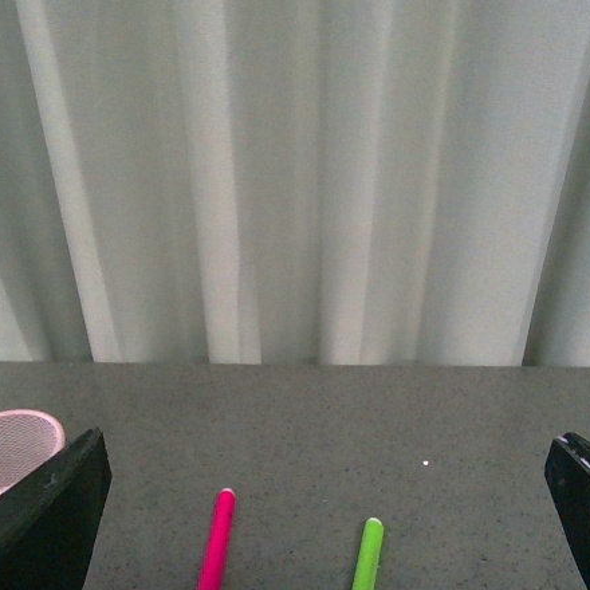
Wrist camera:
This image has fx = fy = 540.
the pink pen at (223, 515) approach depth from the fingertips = 22.3 centimetres
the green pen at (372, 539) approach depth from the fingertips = 19.9 centimetres
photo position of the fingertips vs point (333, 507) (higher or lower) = Higher
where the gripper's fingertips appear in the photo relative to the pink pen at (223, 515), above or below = Above
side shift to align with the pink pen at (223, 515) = 5.1 centimetres left
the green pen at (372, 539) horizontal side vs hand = Right
